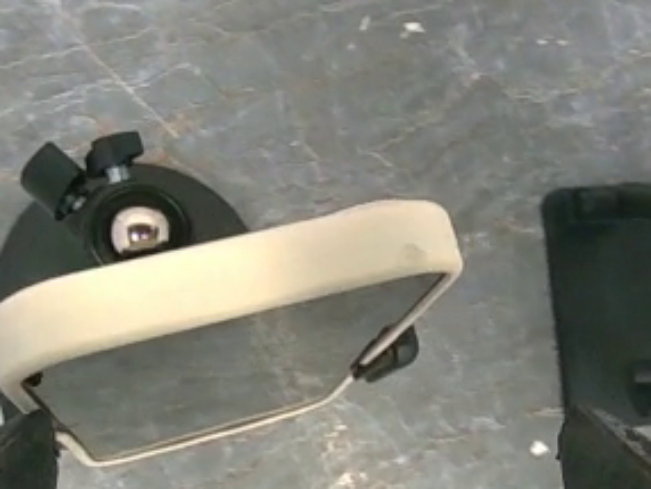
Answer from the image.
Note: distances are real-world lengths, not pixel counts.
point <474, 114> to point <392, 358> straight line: 9.5 inches.
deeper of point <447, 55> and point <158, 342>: Point <447, 55>.
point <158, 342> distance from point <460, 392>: 11.4 inches.
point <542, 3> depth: 17.4 inches.
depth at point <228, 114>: 15.8 inches.
